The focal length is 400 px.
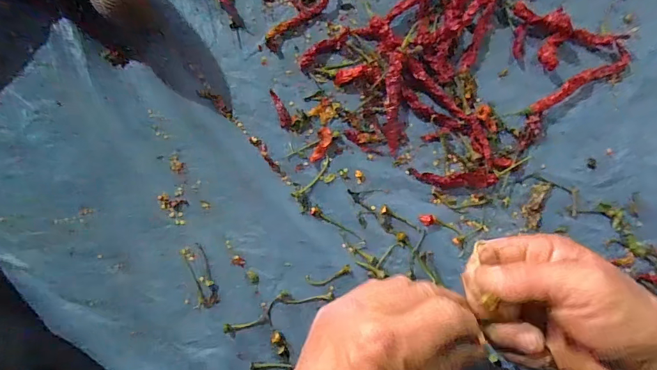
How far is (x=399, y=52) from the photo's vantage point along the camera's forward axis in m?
0.39

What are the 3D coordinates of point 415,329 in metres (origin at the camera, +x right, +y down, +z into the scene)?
(0.047, 0.078, 0.217)

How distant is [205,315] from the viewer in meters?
0.40

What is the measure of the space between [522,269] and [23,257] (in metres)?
0.46

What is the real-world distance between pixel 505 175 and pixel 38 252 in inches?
18.93

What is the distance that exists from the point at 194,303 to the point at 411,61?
0.32 m

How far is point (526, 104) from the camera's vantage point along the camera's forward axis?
0.41 m

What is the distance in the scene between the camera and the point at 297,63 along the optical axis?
0.41 meters

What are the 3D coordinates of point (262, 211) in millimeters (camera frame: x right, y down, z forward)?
(-67, 27, 411)

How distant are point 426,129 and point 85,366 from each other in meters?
0.41

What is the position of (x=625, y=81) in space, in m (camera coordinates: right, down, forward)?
(0.305, -0.106, 0.416)

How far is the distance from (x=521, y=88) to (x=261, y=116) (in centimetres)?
26.7

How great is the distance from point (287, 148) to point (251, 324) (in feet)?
0.59

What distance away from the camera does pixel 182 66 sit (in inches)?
16.59

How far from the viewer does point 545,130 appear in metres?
0.41

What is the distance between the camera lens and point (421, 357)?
0.22m

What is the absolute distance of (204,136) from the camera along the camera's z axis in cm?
41.8

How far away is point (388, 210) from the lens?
0.41 metres
